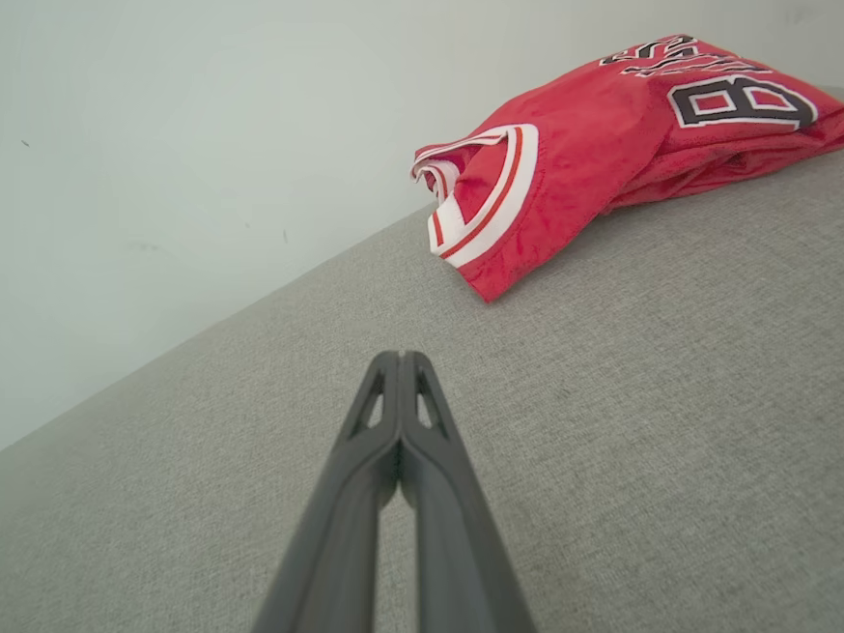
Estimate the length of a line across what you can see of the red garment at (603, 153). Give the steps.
True size ~ 19.5 cm
Edge pixels: (428, 230), (784, 75)
Apparent size = sqrt((784 - 428)**2 + (230 - 75)**2) = 388 px
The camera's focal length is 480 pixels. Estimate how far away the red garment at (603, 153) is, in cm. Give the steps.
Distance from the camera = focal length * true size / apparent size = 480 * 19.5 / 388 = 24.1 cm
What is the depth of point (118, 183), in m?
0.557
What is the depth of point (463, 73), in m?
0.558
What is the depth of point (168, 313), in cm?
64.8
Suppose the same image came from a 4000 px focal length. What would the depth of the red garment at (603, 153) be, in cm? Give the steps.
Distance from the camera = focal length * true size / apparent size = 4000 * 19.5 / 388 = 201.0 cm
